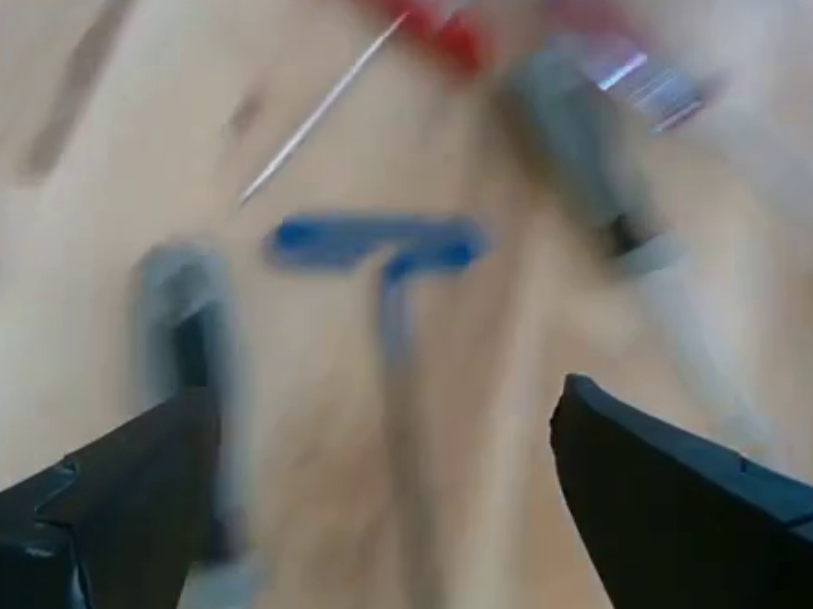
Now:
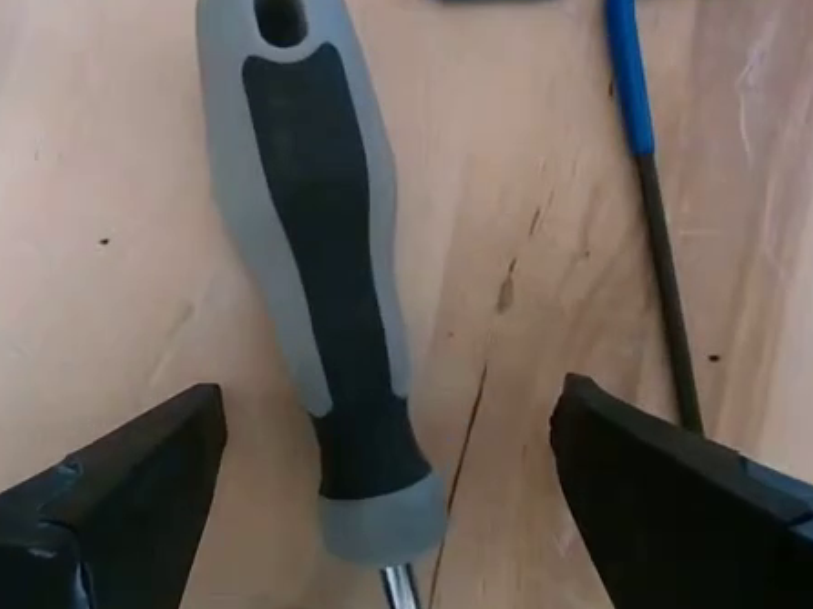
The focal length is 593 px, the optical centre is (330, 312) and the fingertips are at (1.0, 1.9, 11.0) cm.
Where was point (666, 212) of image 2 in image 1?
[410, 409]
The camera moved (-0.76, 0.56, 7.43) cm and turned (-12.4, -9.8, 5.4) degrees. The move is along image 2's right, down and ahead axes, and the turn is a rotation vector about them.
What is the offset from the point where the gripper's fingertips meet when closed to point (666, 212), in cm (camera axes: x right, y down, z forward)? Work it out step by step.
Same point in image 1: (410, 409)
Lens distortion: small
With the camera's turn undone = (410, 409) rotated by (12.4, 9.8, -5.4) degrees = (519, 268)
Disparity in x = 519 − 666 = -147 px
Pixels from centre = 519 − 330 = 189 px
Depth = (focal length × move right − pixels from centre × move ahead) / disparity = (593 × (-0.76) − 189 × 7.43) / (-147) = (-450.68 − 1404.27) / (-147) = -1854.95 / (-147) = 12.6 cm
Right of the camera = (x − centre x) × depth / focal length = (666 − 330) × 12.6 / 593 = 7.1 cm
Down from the camera = (y − centre y) × depth / focal length = (212 − 312) × 12.6 / 593 = -2.1 cm
Offset = (right, down, depth) − fingertips = (7.1, -2.1, 12.6) − (1.0, 1.9, 11.0) = (6.1, -4.0, 1.6) cm
Is that point where the fingertips would close? no
